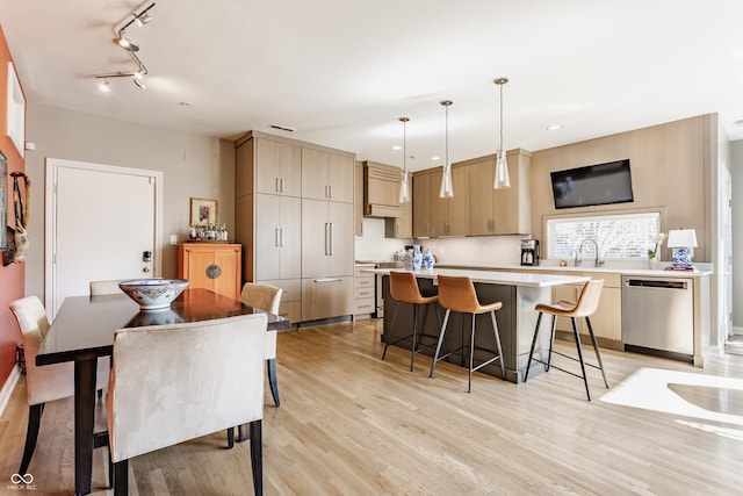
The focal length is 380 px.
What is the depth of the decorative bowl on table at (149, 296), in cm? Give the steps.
Edges: (118, 285), (188, 285)
Real size ~ 37.0 cm
Apparent size = 188 - 118 = 70 px
Depth = focal length * real size / apparent size = 380 * 37.0 / 70 = 200.9 cm
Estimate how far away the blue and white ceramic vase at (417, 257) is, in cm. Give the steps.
Edges: (418, 244), (417, 270)
Real size ~ 28.5 cm
Apparent size = sqrt((418 - 417)**2 + (270 - 244)**2) = 26 px
Depth = focal length * real size / apparent size = 380 * 28.5 / 26 = 416.5 cm
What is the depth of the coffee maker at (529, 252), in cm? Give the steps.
Edges: (529, 238), (529, 265)
Real size ~ 37.5 cm
Apparent size = 265 - 238 = 27 px
Depth = focal length * real size / apparent size = 380 * 37.5 / 27 = 527.8 cm
